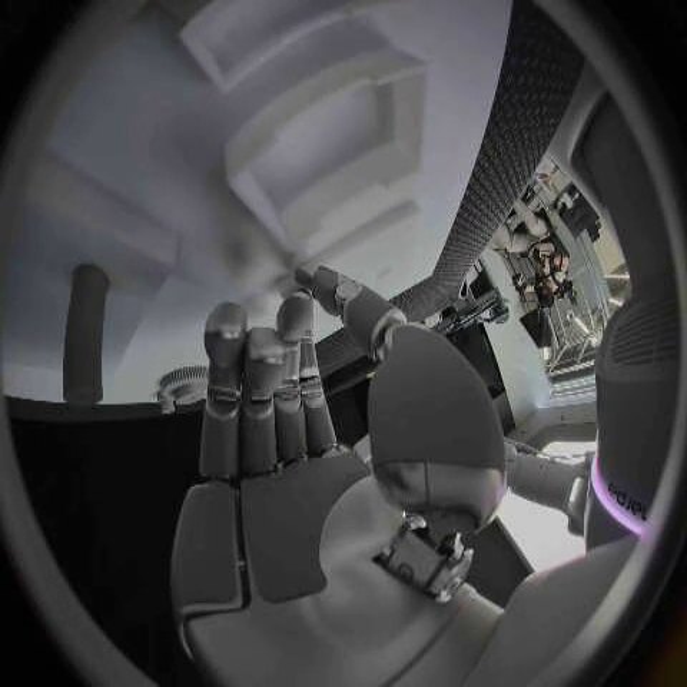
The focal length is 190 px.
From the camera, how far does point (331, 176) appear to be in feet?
0.25

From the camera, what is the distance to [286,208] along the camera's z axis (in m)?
0.08
